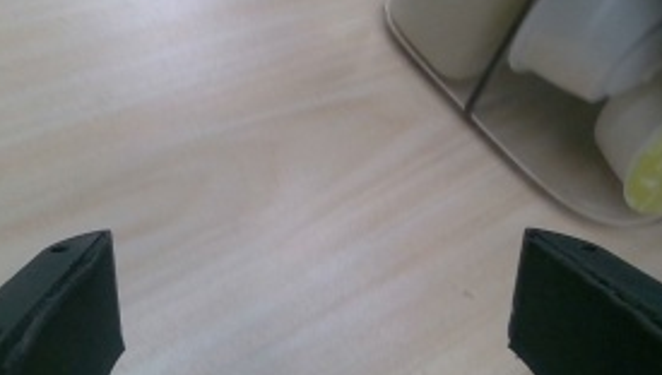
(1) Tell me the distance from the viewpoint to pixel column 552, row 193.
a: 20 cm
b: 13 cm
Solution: a
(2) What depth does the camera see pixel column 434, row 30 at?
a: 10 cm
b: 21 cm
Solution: b
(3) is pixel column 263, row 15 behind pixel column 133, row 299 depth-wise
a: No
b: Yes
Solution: b
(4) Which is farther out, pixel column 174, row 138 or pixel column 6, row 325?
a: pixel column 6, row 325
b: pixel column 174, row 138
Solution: b
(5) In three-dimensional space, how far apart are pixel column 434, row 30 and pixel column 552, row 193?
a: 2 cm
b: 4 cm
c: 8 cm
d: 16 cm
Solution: c
